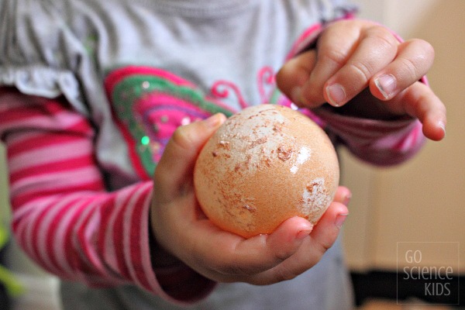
### How wide is the brown egg at (265,171), for grasping purposes?
(A) 5 centimeters (B) 3 centimeters
(A) 5 centimeters

### How far back from the lens is the brown egg at (265,171)?
(A) 22 centimeters (B) 11 centimeters
(A) 22 centimeters

